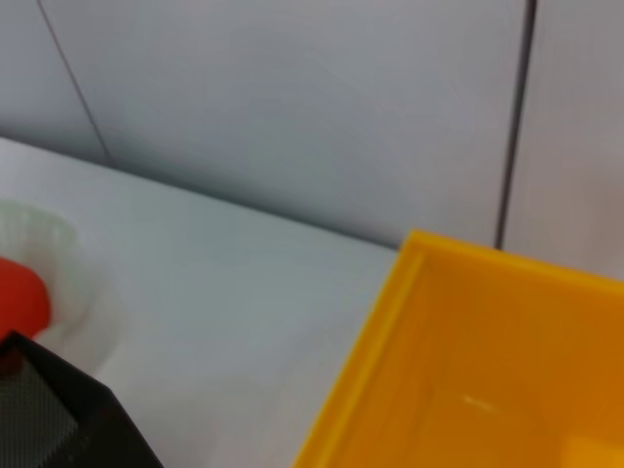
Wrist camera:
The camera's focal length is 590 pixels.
I need to know which is nearer the camera, the surface at (235, 452) or the surface at (581, 283).
=> surface at (581, 283)
How much extra distance from the camera does the surface at (40, 80) have compared with the surface at (412, 429) (millimetres)?
=> 234
Next, the distance between the surface at (40, 80) and the surface at (235, 452). [millimetres]
=> 424
Depth estimate for the surface at (366, 210), please. [millimetres]
=> 477
Distance of the surface at (333, 295) from the lens (millimetres)?
=> 421
Distance from the surface at (412, 429) to the surface at (333, 295) (millimetres)?
=> 112
What's the camera's distance to the surface at (535, 253) (millimetres)?
=> 425
